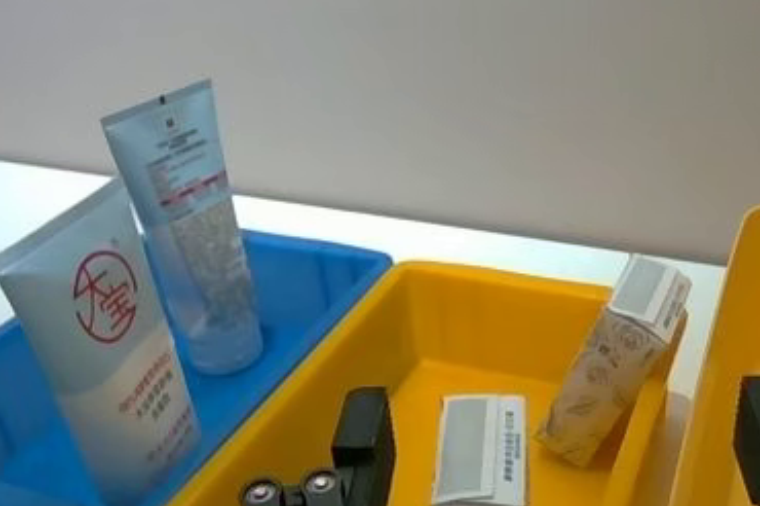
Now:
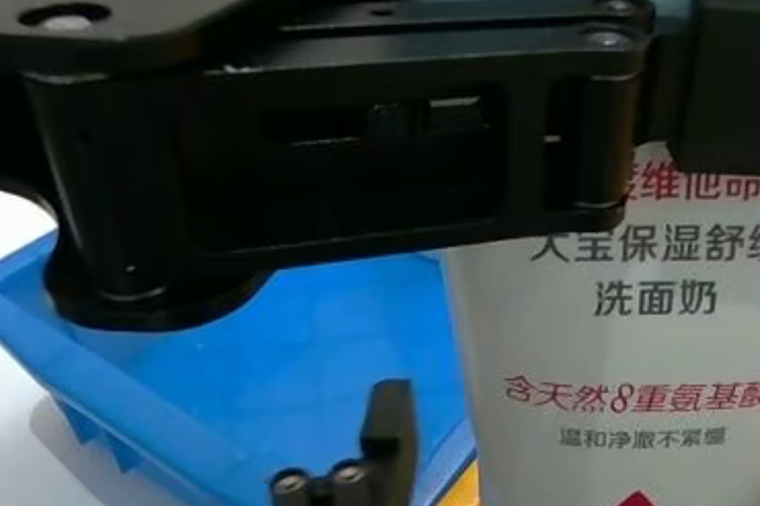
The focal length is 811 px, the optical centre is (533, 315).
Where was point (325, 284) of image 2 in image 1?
hidden
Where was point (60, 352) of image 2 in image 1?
out of view
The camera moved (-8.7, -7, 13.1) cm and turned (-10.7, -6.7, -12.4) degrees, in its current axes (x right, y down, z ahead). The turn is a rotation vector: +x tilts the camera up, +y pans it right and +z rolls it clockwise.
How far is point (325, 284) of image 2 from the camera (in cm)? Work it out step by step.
Match in image 1: hidden, so can't triangulate
Depth by eye ~ 37.6 cm
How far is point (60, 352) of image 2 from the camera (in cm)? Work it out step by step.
Match in image 1: out of view, so can't triangulate
Depth by eye ~ 25.2 cm
